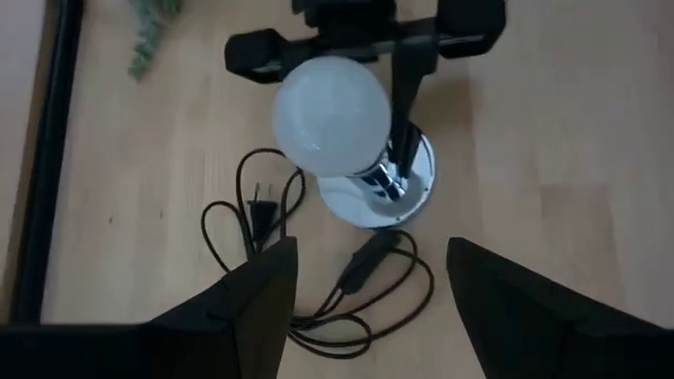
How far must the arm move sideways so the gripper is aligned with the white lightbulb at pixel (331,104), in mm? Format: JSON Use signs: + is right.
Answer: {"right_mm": -14}
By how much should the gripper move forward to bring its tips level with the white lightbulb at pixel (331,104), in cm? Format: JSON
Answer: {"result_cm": 6.5}
